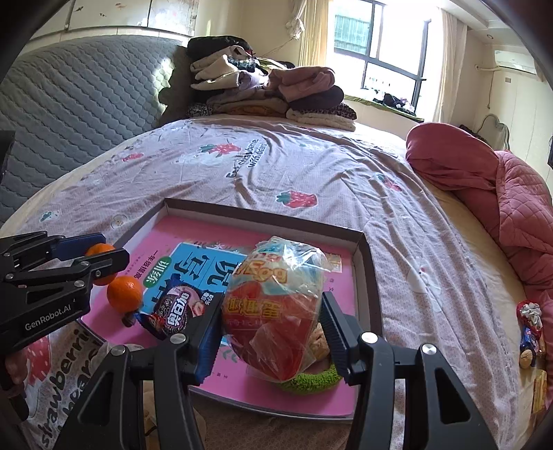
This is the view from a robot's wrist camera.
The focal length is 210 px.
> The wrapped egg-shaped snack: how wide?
Approximately 44mm
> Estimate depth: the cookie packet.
Approximately 158mm
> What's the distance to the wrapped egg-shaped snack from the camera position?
Approximately 86mm
